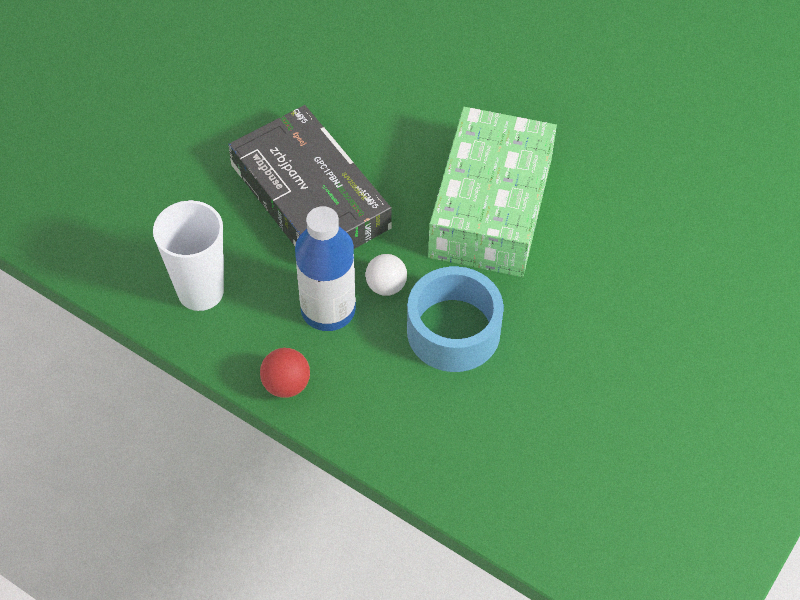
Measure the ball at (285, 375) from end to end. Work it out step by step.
Physical span ≈ 4.8 cm
Edge pixels: (285, 348), (285, 397)
Span in pixels = 397 - 348 = 49 px
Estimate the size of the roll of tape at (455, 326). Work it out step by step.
Physical span ≈ 10.5 cm
Edge pixels: (455, 267), (455, 371)
Span in pixels = 371 - 267 = 104 px
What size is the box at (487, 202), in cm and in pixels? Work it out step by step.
Physical span ≈ 17.1 cm
Edge pixels: (472, 266), (508, 115)
Span in pixels = √((508 - 472)² + (266 - 115)²) = 155 px
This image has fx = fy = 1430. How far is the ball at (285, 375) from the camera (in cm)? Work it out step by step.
Depth = focal length × physical span / span in pixels = 1430 × 4.8 / 49 = 140.1 cm
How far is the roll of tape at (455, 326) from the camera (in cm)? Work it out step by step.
Depth = focal length × physical span / span in pixels = 1430 × 10.5 / 104 = 144.4 cm
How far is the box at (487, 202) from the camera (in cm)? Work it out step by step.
Depth = focal length × physical span / span in pixels = 1430 × 17.1 / 155 = 157.8 cm
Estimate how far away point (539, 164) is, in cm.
150.1
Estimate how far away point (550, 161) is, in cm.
156.7
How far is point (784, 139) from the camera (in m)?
1.602
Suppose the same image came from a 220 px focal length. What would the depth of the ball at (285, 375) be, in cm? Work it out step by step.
Depth = focal length × physical span / span in pixels = 220 × 4.8 / 49 = 21.6 cm
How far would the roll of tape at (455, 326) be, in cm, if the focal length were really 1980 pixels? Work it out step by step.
Depth = focal length × physical span / span in pixels = 1980 × 10.5 / 104 = 199.9 cm
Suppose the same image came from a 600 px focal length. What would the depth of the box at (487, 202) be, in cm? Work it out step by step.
Depth = focal length × physical span / span in pixels = 600 × 17.1 / 155 = 66.2 cm
